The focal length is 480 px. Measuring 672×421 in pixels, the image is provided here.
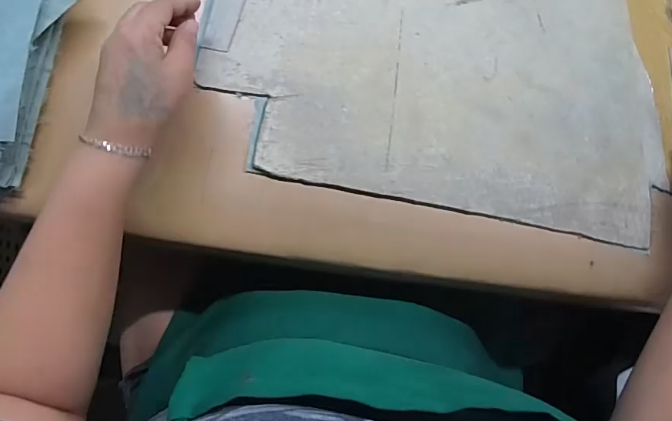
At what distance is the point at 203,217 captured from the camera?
32.7 centimetres

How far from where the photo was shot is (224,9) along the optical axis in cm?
34.6

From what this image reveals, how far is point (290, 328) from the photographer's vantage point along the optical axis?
33.0 cm

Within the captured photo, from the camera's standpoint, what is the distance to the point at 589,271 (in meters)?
0.349

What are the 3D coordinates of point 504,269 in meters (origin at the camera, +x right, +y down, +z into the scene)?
(0.130, 0.043, 0.344)

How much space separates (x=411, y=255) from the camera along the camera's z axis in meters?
0.338

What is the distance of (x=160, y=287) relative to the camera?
1.432ft

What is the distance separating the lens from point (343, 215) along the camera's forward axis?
337 millimetres

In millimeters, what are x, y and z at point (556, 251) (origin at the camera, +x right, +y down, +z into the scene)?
(177, 31, 348)

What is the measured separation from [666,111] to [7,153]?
59.0 cm

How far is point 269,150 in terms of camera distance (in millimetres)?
338

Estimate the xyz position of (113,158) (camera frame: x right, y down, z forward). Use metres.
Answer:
(-0.128, -0.031, 0.253)

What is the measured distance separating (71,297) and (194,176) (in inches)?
5.24

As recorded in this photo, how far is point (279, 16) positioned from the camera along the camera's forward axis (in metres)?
0.353
